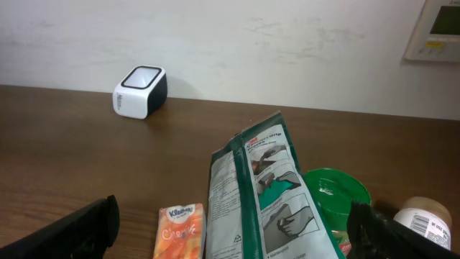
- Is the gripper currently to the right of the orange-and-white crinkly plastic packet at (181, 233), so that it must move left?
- Yes.
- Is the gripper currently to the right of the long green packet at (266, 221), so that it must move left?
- No.
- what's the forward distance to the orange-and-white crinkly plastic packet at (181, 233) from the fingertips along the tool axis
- 11.1 cm.
